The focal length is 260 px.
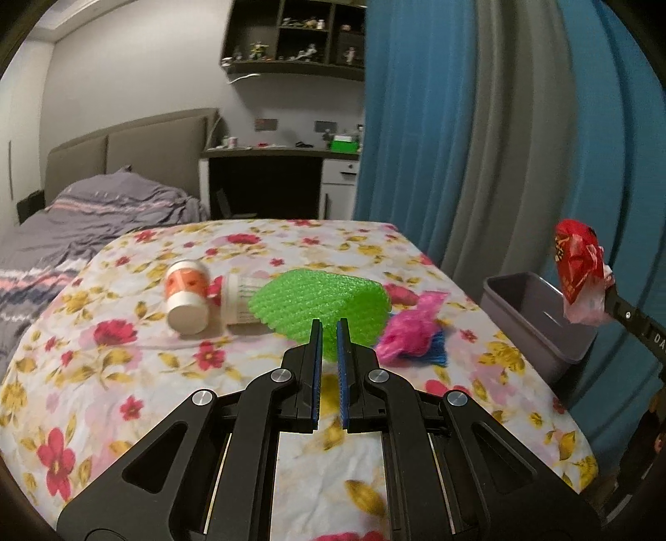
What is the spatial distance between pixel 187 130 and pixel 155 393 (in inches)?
68.90

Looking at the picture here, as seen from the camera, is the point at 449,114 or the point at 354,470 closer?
the point at 354,470

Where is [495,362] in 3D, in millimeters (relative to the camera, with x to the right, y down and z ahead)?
(225, 133, 271)

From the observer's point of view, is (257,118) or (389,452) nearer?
(389,452)

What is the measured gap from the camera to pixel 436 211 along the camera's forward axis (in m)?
0.70

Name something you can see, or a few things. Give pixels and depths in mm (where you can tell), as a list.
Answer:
- white ribbed cup (241, 298): 278 mm
- blue curtain (416, 124): 789 mm
- pink wrapper (406, 333): 256 mm
- blue scrap (431, 354): 280 mm
- green foam net (320, 306)
- floral tablecloth (258, 249): 508 mm

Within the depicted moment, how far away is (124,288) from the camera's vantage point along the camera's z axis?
33.2 cm

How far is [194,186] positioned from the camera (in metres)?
1.43

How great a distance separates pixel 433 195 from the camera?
71.1 cm

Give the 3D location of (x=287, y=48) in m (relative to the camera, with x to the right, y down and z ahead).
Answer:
(-0.296, -1.514, 1.271)

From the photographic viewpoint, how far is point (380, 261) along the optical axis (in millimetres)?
511

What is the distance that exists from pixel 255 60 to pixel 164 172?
1005mm

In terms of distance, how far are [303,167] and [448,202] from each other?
3.382 ft

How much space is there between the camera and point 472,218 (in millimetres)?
549

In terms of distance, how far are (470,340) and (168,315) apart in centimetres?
39.7

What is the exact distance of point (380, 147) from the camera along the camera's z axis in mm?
1118

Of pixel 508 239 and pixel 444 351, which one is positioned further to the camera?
pixel 508 239

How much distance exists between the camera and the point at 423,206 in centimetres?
79.2
